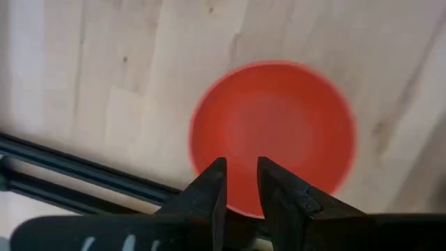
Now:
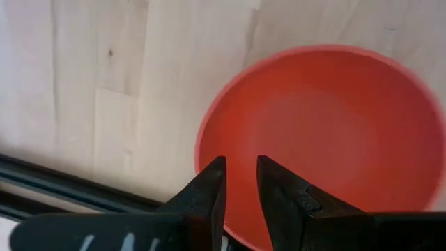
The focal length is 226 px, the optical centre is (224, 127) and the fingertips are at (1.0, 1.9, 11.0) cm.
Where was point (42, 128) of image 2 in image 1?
[61, 119]
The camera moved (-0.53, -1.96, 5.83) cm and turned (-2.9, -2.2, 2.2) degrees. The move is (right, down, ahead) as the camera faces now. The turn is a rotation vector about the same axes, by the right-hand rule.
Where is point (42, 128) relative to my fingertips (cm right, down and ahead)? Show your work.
In image 1: (61, 119)
Lens distortion: small
With the camera's turn undone = (61, 119) rotated by (2.9, 2.2, -2.2) degrees = (73, 114)
Parallax in x = 73 − 42 = 31 px
Pixels from centre = 73 − 224 = -151 px
Depth = (focal length × move right − pixels from centre × move ahead) / parallax = (226 × (-0.53) − (-151) × 5.83) / 31 = (-119.78 − (-880.33)) / 31 = 760.55 / 31 = 24.5 cm
Right of the camera ≈ -20.1 cm
Down from the camera ≈ 0.1 cm
From the fingertips = (right, down, depth) − fingertips = (-20.1, 0.1, 24.5) − (1.0, 1.9, 11.0) = (-21.1, -1.8, 13.5) cm
If I closed now, would that point be between the fingertips? no
